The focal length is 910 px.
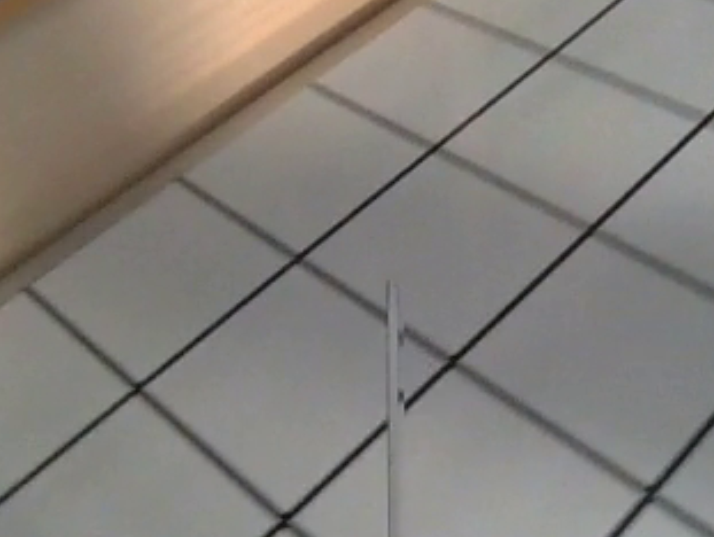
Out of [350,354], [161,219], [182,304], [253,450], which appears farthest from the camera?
[161,219]

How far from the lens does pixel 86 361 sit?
423 mm

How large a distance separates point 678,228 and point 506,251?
0.266ft

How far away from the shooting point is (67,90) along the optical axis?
47.8 cm

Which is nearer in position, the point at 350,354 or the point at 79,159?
the point at 350,354

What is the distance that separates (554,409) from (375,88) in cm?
23.8

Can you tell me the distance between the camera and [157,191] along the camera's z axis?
0.500 m

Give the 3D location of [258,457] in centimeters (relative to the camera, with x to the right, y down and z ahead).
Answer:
(-4.1, 7.9, 37.3)

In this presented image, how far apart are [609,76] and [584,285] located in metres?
0.154

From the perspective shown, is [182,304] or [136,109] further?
[136,109]

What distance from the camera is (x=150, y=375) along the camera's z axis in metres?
0.412

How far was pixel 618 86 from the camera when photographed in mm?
503

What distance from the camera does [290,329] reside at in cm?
41.8

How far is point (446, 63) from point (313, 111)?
3.28 inches

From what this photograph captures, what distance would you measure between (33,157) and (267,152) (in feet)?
0.400

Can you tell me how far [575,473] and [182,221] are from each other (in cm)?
24.2

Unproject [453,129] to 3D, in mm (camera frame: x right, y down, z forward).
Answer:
(52, -74, 497)

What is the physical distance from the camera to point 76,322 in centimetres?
44.0

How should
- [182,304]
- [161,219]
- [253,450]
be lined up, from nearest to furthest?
[253,450], [182,304], [161,219]

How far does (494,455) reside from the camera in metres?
0.358

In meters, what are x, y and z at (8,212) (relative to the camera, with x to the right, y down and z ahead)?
(-0.182, -0.029, 0.481)

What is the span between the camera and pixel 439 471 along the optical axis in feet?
1.172
